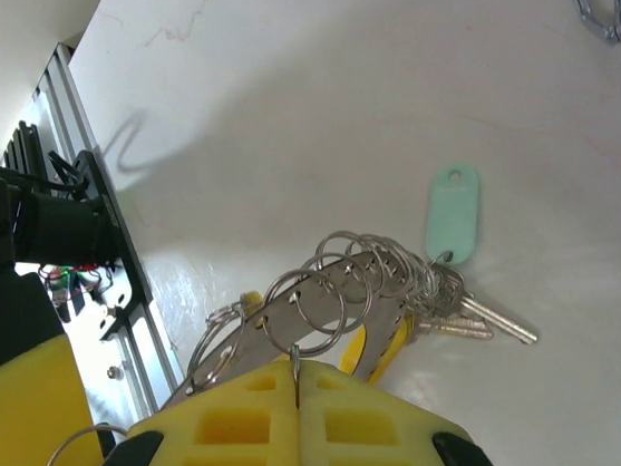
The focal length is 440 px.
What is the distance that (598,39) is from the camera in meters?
0.180

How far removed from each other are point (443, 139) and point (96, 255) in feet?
1.026

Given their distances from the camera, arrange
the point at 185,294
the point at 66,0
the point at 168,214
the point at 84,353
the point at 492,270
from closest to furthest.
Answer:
the point at 492,270 < the point at 185,294 < the point at 168,214 < the point at 84,353 < the point at 66,0

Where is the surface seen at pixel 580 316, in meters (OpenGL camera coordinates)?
(0.103, -0.032, -0.172)

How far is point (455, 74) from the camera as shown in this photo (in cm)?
21.6

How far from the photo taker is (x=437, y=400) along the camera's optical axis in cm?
20.0

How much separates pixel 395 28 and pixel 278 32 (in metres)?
0.093

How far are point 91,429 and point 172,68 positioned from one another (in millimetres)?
339

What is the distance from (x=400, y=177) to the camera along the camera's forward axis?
0.744ft

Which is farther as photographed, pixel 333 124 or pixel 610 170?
pixel 333 124

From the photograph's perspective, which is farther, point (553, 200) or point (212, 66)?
point (212, 66)

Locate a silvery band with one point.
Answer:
(322, 311)

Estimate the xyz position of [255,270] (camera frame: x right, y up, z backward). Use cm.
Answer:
(-3.5, -2.4, -27.9)

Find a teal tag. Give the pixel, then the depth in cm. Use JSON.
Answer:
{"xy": [453, 214], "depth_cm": 20.7}

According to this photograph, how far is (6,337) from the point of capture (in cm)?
11.0

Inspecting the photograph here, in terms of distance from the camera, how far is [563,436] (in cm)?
17.0

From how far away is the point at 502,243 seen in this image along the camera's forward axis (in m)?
0.192

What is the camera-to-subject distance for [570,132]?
0.597ft

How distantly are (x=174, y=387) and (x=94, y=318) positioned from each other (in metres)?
0.132
